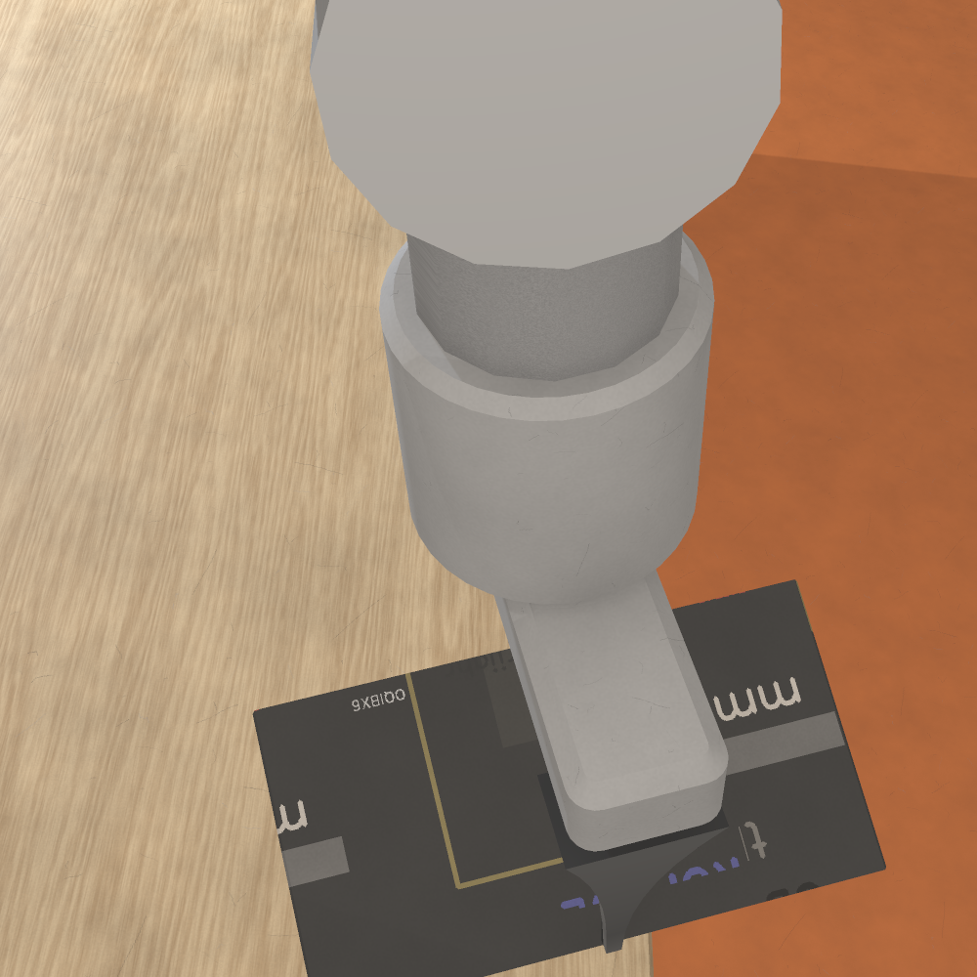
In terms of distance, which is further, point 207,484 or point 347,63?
point 207,484

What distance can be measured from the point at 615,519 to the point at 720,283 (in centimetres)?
163.2

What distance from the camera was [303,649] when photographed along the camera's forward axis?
68.5 cm

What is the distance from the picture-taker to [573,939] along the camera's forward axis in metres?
0.43

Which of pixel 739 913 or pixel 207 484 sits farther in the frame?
pixel 739 913

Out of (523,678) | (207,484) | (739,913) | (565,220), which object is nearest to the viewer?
(565,220)

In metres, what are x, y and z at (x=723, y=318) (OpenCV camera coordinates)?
(0.288, -0.209, 1.843)

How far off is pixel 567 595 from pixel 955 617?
1339 mm

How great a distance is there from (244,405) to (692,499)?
49.3 centimetres

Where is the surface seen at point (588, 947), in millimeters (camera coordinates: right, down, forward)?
(28, 130, 426)

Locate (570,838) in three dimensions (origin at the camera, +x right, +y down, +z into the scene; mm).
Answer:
(18, 75, 323)

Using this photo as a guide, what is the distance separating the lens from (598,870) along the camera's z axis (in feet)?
1.09

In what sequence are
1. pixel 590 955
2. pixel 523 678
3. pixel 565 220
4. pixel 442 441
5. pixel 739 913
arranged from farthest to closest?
pixel 739 913, pixel 590 955, pixel 523 678, pixel 442 441, pixel 565 220

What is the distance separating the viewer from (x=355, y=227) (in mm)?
890

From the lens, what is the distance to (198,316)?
824 millimetres

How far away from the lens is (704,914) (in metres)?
0.43

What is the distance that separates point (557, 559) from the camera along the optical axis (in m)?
0.30

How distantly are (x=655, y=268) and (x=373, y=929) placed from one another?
237 mm

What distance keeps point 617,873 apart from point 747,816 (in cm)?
10.6

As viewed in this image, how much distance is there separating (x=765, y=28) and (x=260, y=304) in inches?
25.75

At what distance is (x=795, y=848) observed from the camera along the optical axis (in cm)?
43.6

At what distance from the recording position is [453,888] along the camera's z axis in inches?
16.86
